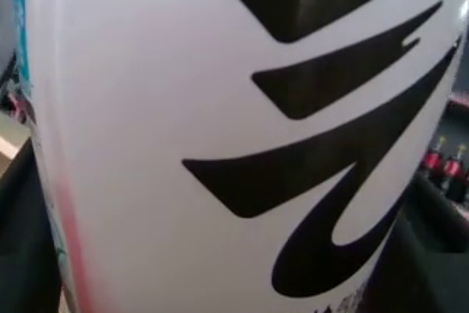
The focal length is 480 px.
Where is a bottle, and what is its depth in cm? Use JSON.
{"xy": [243, 117], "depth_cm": 5.9}
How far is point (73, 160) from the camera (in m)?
0.07
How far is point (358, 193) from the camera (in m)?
0.07
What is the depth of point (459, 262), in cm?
7.8
